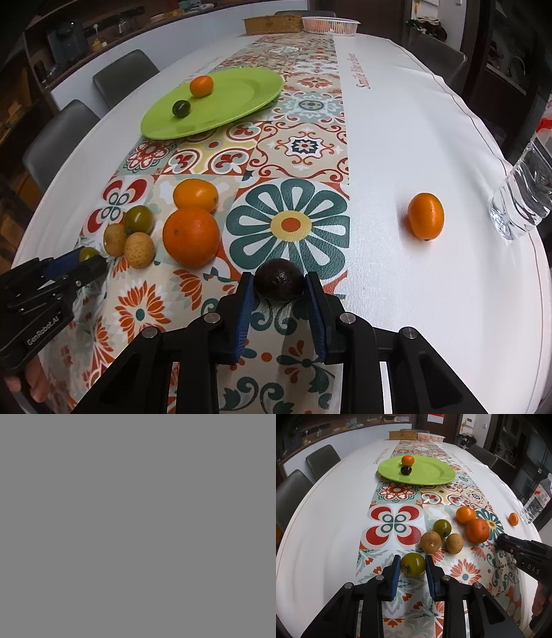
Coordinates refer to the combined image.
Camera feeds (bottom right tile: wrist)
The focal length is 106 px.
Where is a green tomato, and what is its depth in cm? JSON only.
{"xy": [413, 564], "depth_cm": 10.3}
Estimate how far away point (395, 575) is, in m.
0.09
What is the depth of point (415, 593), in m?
0.11
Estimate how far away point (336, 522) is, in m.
0.16
